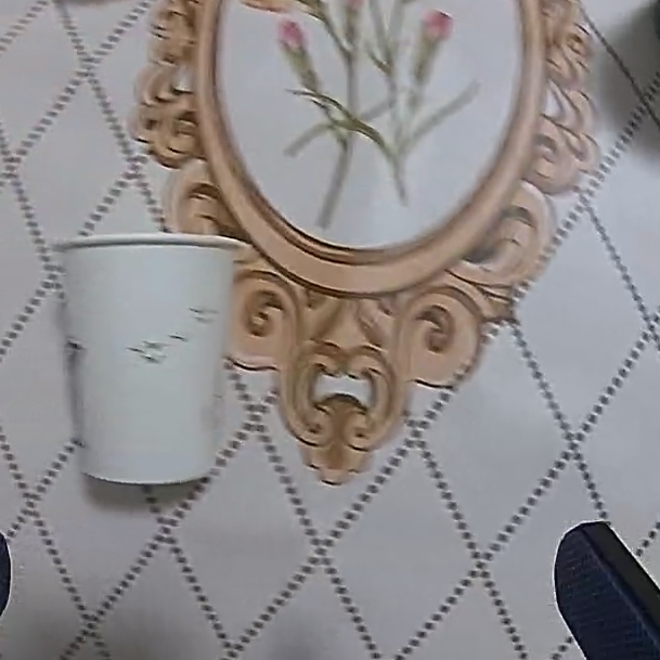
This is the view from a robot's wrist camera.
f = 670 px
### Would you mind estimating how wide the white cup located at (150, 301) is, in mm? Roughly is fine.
56 mm.

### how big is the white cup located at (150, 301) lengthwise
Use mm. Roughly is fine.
90 mm.

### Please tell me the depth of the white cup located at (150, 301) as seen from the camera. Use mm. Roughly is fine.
226 mm.

